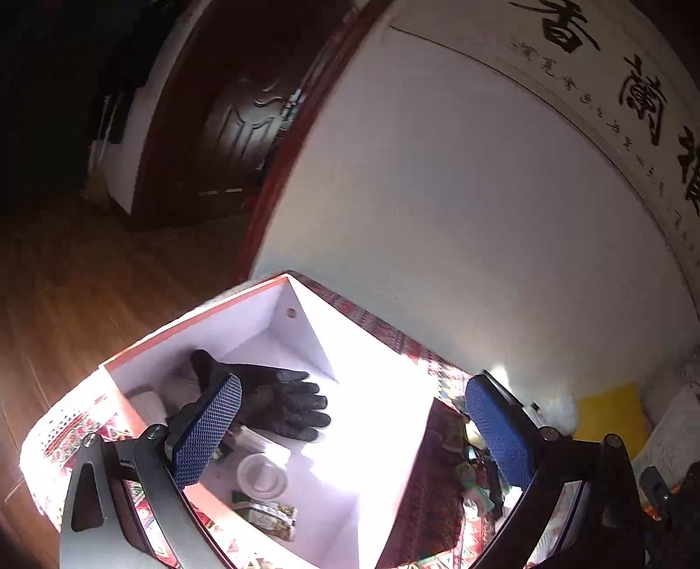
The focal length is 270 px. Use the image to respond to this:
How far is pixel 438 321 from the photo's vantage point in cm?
78.8

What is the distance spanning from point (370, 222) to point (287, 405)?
1.854ft

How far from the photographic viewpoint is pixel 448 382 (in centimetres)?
64.3

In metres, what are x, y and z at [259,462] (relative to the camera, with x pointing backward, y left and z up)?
(-0.269, 0.108, -0.202)

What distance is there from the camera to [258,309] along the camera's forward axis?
1.369 ft

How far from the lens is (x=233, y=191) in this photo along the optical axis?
1763 millimetres

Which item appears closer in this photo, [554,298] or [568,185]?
[568,185]

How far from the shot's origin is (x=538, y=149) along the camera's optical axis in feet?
1.71

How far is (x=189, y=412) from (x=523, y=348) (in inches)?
35.49

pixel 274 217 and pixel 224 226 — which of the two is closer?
pixel 274 217

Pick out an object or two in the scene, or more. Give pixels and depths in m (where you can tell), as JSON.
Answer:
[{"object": "black glove", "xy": [280, 403], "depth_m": 0.338}, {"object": "white round lid", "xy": [263, 475], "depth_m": 0.260}, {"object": "yellow cushion", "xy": [608, 416]}, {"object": "green packet", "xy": [267, 517], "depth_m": 0.217}, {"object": "orange box", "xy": [197, 315], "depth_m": 0.290}]

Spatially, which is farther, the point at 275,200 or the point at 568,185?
the point at 275,200

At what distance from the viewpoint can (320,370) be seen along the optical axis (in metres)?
0.46

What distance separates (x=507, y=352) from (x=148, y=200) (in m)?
1.76

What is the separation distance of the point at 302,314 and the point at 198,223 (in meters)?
1.46

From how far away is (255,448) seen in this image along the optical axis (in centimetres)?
29.2

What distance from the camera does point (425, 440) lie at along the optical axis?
0.45 m

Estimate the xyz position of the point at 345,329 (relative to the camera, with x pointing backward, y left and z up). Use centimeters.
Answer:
(-41.7, 0.5, -5.2)
